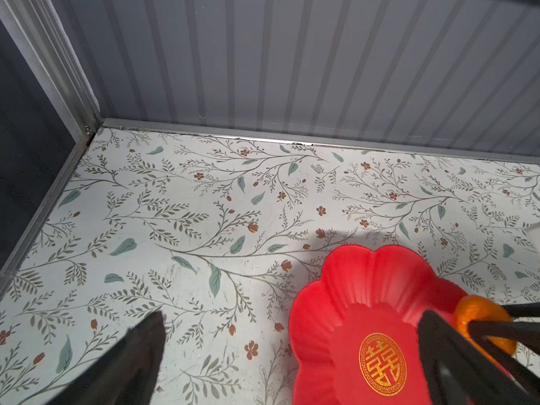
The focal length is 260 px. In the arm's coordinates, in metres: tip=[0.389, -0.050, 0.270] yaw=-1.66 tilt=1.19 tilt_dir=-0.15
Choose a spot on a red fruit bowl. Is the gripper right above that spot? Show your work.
Red fruit bowl: pixel (356, 314)
Going straight down, the gripper lands at: (255, 391)
Offset right in the image ~ 0.127 m
Offset up in the image ~ 0.076 m
Image right, in the arm's axes = (cos(yaw), sin(yaw)) = (cos(-1.66), sin(-1.66)) = (-0.089, -0.996)
Image up, in the arm's axes = (-sin(yaw), cos(yaw)) = (0.996, -0.089)
Move = offset right * image right + offset up * image up = 0.127 * (-0.089, -0.996) + 0.076 * (0.996, -0.089) = (0.064, -0.133) m
Target = tip + move = (0.389, -0.050) + (0.064, -0.133) = (0.453, -0.183) m
Distance to move = sqrt(0.064**2 + (-0.133)**2) = 0.148 m
Lined up (within 0.02 m)? 0.148 >= 0.02, so no
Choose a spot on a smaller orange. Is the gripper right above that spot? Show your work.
Smaller orange: pixel (474, 307)
Going straight down, the gripper lands at: (255, 391)
Offset right in the image ~ 0.205 m
Offset up in the image ~ 0.052 m
Image right, in the arm's axes = (cos(yaw), sin(yaw)) = (cos(-1.66), sin(-1.66)) = (-0.089, -0.996)
Image up, in the arm's axes = (-sin(yaw), cos(yaw)) = (0.996, -0.089)
Move = offset right * image right + offset up * image up = 0.205 * (-0.089, -0.996) + 0.052 * (0.996, -0.089) = (0.034, -0.209) m
Target = tip + move = (0.389, -0.050) + (0.034, -0.209) = (0.423, -0.259) m
Distance to move = sqrt(0.034**2 + (-0.209)**2) = 0.212 m
Lined up (within 0.02 m)? 0.212 >= 0.02, so no
